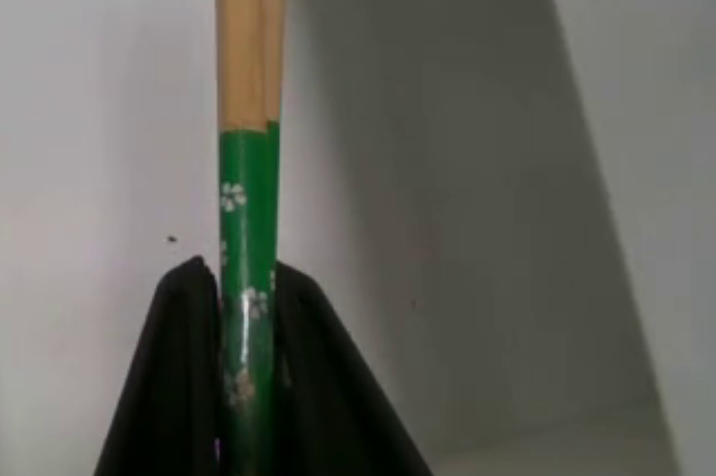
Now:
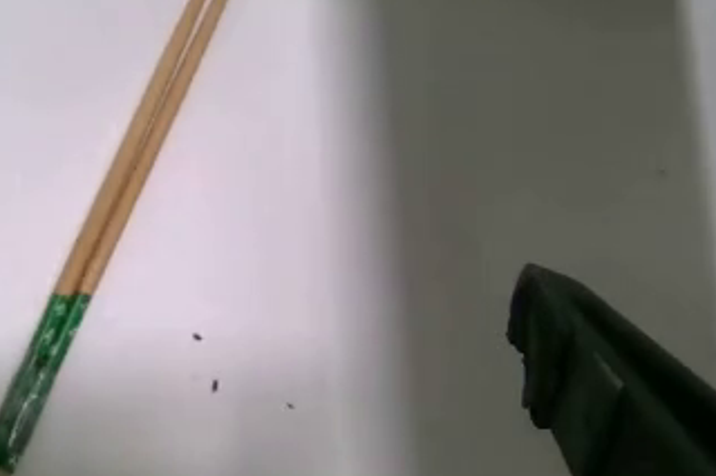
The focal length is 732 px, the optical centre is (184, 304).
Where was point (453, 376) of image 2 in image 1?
[418, 257]
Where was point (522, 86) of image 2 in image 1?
out of view
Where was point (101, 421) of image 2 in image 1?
[93, 326]
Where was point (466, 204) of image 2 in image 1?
[407, 99]
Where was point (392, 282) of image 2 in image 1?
[349, 176]
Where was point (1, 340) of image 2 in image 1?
out of view
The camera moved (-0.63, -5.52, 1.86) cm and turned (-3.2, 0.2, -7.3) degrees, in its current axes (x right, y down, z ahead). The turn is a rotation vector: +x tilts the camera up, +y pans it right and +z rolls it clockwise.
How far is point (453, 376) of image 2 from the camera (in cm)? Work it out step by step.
Same point in image 1: (418, 257)
Lens distortion: small
Corrected for the turn = (418, 257) rotated by (3.2, -0.2, 7.3) degrees = (423, 246)
Shift in y = 246 - 376 = -130 px
Pixels from centre = 246 - 304 = -58 px
Depth = (focal length · move down - pixels from centre · move ahead) / shift = (732 · (-5.52) - (-58) · 1.86) / (-130) = (-4040.64 - (-107.88)) / (-130) = -3932.76 / (-130) = 30.3 cm
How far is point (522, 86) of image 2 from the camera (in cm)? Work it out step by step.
Same point in image 1: out of view, so can't triangulate
Depth ≈ 30.2 cm
